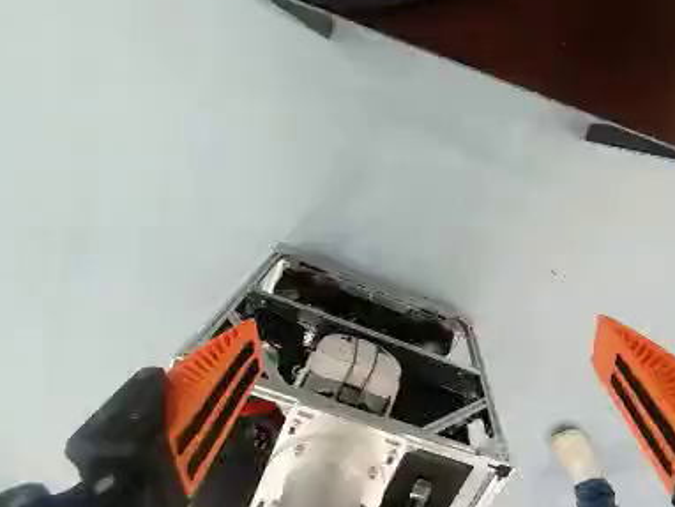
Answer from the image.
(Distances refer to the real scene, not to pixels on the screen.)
How far apart, point to point, are pixel (442, 253) and pixel (389, 320)? Tell me briefly.
Estimated: 22.2 cm.
Of pixel (348, 158) and pixel (99, 393), which sits deeper in the scene? Answer in a sentence.
It would be pixel (99, 393).
Distance of pixel (7, 393) from the lens? Tell me briefly.
Depth: 141.6 cm.
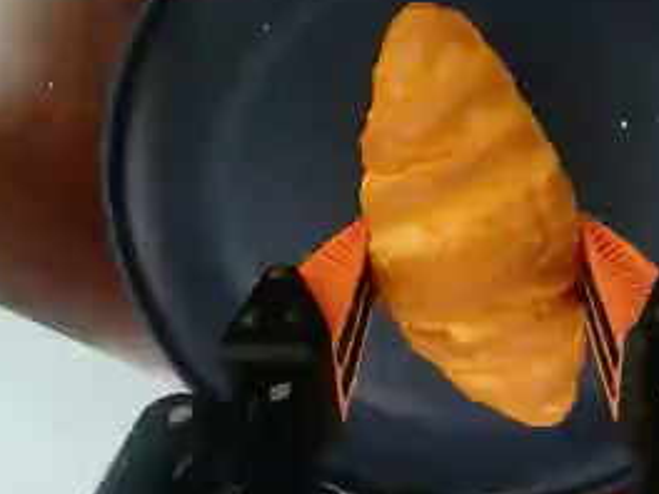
How far apart, point to point, are the croissant at (465, 225) and pixel (502, 185)? Tell me briefly.
Estimated: 1.5 cm.
Of the croissant at (465, 225) and pixel (178, 368), which sits deeper in the scene? Answer in a sentence.
It would be pixel (178, 368).
Distance of pixel (652, 230) from the lens? Tell me briefly.
Depth: 19.9 cm.
